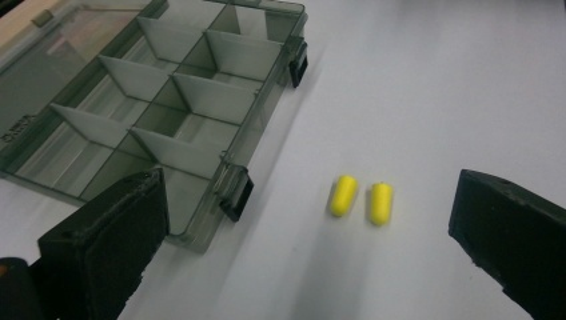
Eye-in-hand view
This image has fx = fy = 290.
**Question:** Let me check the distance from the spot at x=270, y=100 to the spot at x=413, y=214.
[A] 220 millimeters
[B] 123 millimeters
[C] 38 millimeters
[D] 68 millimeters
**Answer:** B

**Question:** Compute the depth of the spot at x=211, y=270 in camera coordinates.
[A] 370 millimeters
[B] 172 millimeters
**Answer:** B

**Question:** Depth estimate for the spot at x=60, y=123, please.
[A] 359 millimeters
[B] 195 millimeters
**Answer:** B

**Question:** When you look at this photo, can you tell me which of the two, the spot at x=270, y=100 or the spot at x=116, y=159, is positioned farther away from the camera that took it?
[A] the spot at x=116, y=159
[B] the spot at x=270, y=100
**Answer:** B

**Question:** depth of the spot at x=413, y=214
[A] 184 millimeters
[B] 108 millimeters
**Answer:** A

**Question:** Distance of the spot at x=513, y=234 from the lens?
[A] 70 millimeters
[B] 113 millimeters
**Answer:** A

